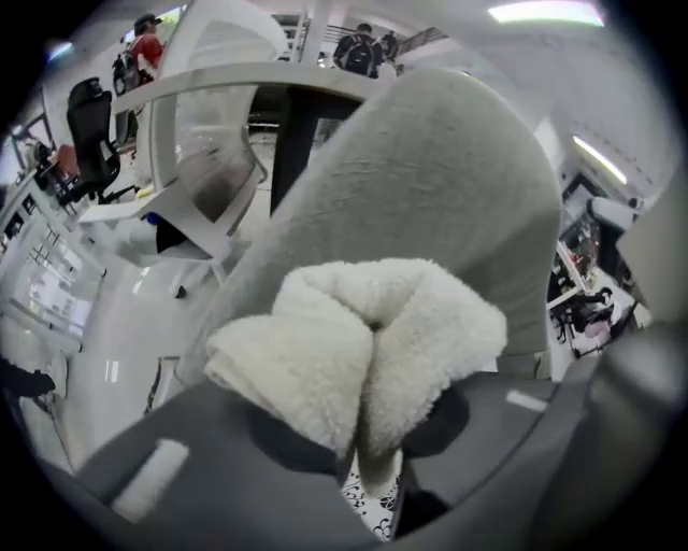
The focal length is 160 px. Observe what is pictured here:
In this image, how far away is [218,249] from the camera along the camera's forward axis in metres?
0.357

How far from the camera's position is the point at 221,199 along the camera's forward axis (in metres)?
0.361
